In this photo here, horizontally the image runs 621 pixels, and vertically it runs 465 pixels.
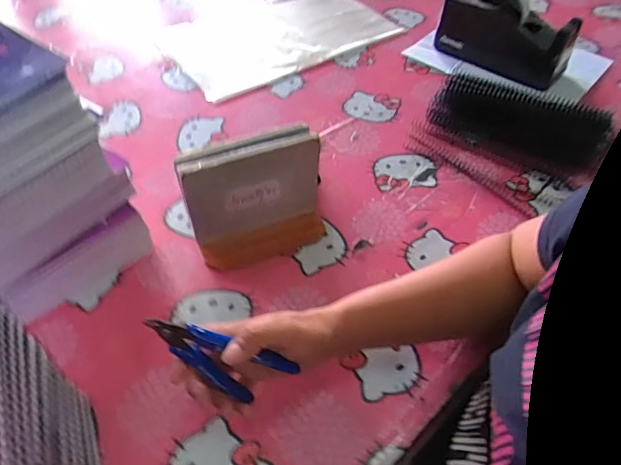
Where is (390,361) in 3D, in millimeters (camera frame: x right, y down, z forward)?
(77, 125, 453)

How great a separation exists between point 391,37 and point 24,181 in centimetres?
68.5

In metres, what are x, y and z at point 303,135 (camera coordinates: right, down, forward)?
(-0.008, -0.102, 0.486)

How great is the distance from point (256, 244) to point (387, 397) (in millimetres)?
215

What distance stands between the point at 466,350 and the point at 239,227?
0.269 meters

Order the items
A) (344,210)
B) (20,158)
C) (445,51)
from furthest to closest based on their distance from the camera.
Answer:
(445,51) > (344,210) > (20,158)

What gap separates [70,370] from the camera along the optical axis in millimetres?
435

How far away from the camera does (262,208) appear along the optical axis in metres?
0.519

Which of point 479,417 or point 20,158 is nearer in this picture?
point 20,158

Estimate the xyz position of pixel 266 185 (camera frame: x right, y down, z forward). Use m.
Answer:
(-0.048, -0.051, 0.504)

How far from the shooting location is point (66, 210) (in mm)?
432

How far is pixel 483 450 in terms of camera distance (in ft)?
1.225

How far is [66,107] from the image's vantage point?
0.365m

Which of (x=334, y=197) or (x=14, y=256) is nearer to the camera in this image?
(x=14, y=256)

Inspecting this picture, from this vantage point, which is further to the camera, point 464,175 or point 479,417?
point 464,175

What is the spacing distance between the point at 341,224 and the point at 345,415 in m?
0.222

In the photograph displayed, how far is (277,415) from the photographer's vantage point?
419mm

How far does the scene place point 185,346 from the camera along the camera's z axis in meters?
0.341

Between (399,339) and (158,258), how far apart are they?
285 millimetres

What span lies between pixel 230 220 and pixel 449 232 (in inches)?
10.23

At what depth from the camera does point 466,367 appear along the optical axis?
1.480ft

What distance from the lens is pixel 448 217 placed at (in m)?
0.570

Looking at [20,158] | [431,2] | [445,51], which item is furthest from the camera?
[431,2]
